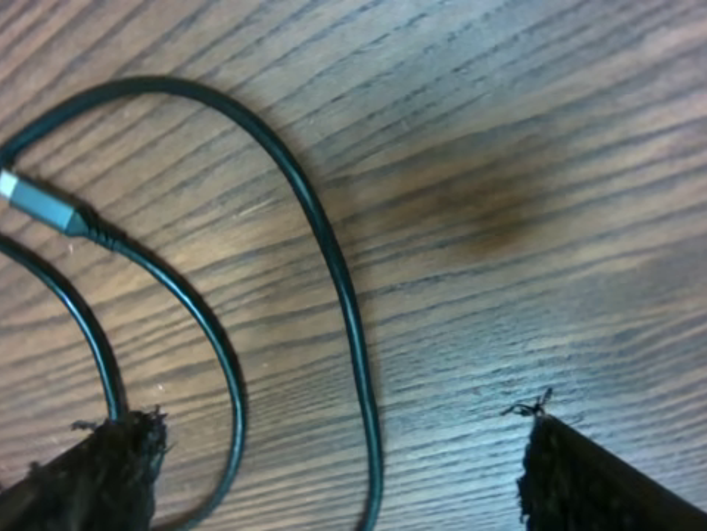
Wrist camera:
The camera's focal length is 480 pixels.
After a 10 cm push forward along its pointing axis, is the end effector still shy of the connector? (yes/no)
=> no
sideways offset the connector vs gripper
(Unit: cm)
=> Something like 9.9 cm to the left.
In the gripper's own coordinates, how far up or down is the connector from its approach axis (cm)?
=> Around 2.6 cm up, I think.
